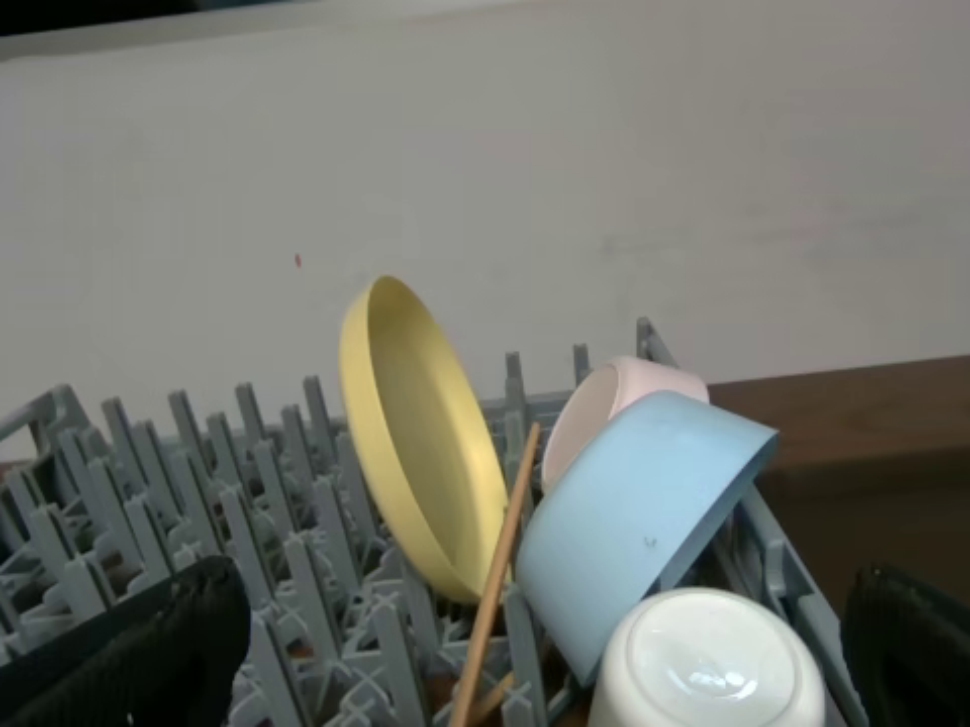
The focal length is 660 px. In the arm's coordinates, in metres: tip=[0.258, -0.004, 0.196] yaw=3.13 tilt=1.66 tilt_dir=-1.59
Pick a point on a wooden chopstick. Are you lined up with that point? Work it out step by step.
Wooden chopstick: pixel (488, 604)
Going straight down, the gripper lands: below the image
Offset right in the image ~ -0.034 m
Offset up in the image ~ 0.157 m
Image right, in the arm's axes = (cos(yaw), sin(yaw)) = (cos(3.13), sin(3.13)) = (-1.000, 0.012)
Image up, in the arm's axes = (-sin(yaw), cos(yaw)) = (-0.012, -1.000)
Move = offset right * image right + offset up * image up = -0.034 * (-1.000, 0.012) + 0.157 * (-0.012, -1.000) = (0.032, -0.157) m
Target = tip + move = (0.258, -0.004) + (0.032, -0.157) = (0.290, -0.161) m
Length of the move = sqrt(0.032**2 + (-0.157)**2) = 0.160 m
Lined up (within 0.02 m)? 0.160 >= 0.02, so no
